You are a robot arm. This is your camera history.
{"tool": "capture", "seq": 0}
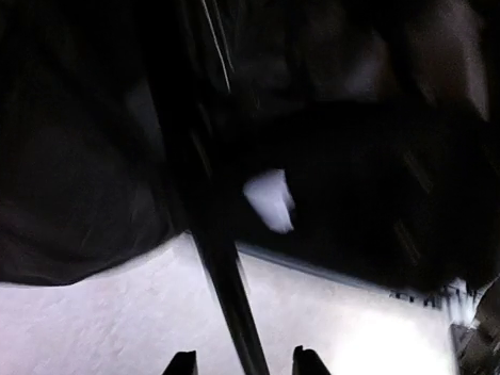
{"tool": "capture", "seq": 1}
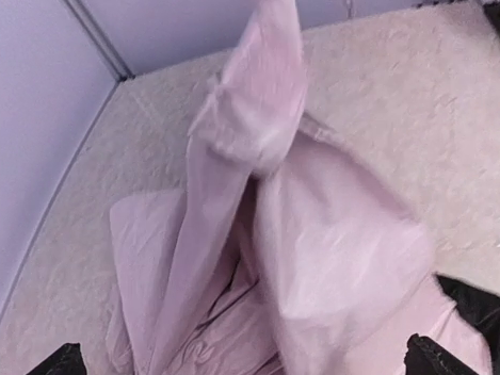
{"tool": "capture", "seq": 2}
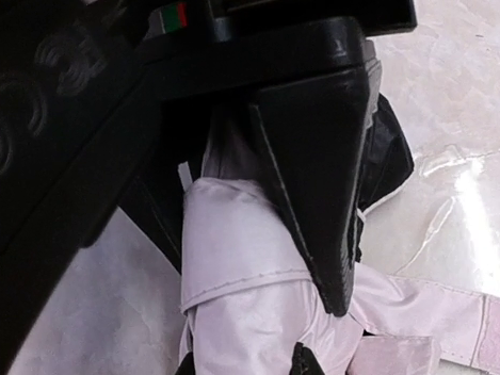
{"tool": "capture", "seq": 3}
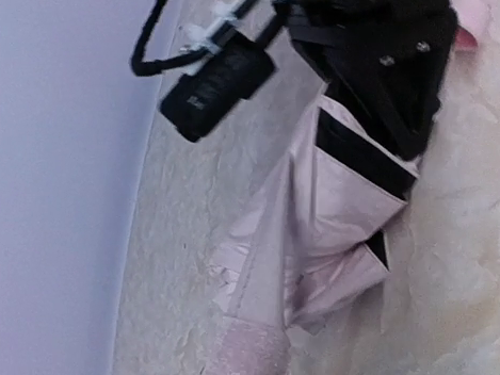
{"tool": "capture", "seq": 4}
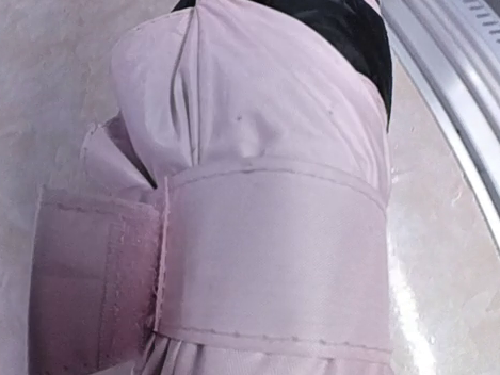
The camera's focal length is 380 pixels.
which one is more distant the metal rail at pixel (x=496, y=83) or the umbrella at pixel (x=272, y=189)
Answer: The metal rail
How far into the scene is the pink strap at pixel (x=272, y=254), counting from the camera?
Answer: 5.8 cm
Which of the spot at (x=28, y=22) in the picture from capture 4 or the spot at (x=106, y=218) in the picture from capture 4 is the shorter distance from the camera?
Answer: The spot at (x=106, y=218) in the picture from capture 4
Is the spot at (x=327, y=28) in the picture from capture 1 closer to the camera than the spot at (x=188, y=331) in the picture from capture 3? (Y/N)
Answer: N
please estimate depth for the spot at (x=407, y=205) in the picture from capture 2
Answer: 14.7 cm
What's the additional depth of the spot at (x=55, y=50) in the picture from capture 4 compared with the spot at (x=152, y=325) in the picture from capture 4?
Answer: 23.4 cm
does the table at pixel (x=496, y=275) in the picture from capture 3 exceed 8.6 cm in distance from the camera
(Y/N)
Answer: Y
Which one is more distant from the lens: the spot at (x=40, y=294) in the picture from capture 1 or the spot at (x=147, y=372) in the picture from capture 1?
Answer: The spot at (x=40, y=294) in the picture from capture 1
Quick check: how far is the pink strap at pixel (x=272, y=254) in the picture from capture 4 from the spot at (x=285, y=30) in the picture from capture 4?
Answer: 4.7 cm
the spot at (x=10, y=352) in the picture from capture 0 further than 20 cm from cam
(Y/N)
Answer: Y
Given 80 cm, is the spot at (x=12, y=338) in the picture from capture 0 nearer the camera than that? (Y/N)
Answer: Y
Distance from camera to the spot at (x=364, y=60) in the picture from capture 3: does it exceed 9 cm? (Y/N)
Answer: Y
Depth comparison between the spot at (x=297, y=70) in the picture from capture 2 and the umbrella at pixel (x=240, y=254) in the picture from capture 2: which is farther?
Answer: The umbrella at pixel (x=240, y=254) in the picture from capture 2
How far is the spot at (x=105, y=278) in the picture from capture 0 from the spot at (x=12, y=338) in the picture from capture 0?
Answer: 18.2 cm
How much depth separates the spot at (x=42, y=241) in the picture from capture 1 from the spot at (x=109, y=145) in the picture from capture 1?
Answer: 8.7 cm
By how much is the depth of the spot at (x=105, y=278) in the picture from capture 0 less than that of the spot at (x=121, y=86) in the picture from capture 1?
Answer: 20.8 cm
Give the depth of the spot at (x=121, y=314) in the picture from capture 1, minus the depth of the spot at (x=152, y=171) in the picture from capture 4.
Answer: 30.2 cm
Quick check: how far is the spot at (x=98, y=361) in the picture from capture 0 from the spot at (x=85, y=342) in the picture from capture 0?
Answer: 3.7 cm
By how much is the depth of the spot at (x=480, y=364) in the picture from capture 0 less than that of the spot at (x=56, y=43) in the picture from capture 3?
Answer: 9.2 cm
